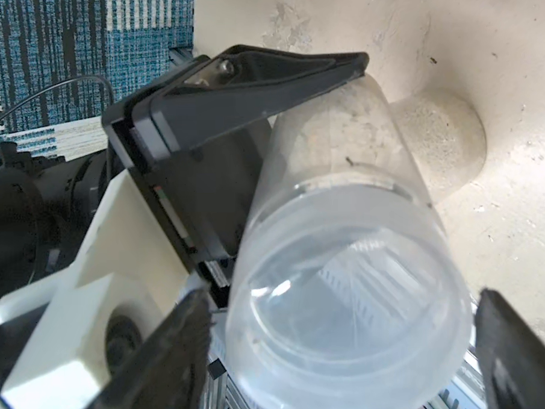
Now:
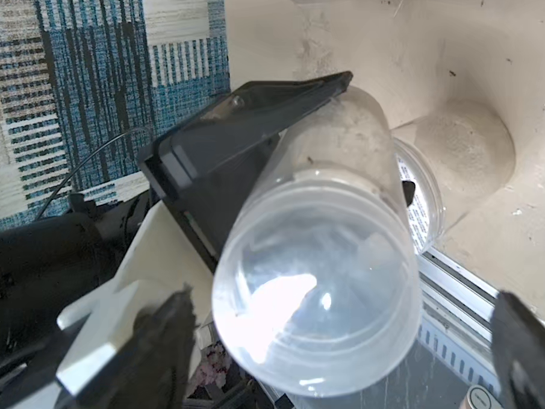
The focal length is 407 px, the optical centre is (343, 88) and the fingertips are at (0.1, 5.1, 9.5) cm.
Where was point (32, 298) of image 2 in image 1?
out of view
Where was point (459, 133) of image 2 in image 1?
[434, 123]
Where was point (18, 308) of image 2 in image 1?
out of view
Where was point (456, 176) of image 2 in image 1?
[425, 167]
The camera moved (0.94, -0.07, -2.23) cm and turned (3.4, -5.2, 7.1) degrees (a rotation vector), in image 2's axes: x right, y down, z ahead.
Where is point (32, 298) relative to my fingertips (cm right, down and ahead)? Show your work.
In image 1: out of view, so can't triangulate
Depth ≈ 18.4 cm
Right of the camera ≈ -14.1 cm
Down from the camera ≈ 8.9 cm
Offset = (right, down, depth) - fingertips = (-14.1, 8.9, 18.4) - (0.1, 5.1, 9.5) = (-14.2, 3.8, 8.9) cm
If I closed now, would that point be between the fingertips? no
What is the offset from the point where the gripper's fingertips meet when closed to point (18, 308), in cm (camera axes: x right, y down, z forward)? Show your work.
In image 1: out of view, so can't triangulate
Depth ≈ 17.9 cm
Right of the camera ≈ -14.4 cm
Down from the camera ≈ 9.1 cm
Offset = (right, down, depth) - fingertips = (-14.4, 9.1, 17.9) - (0.1, 5.1, 9.5) = (-14.5, 4.0, 8.4) cm
If I closed now, would that point be between the fingertips? no
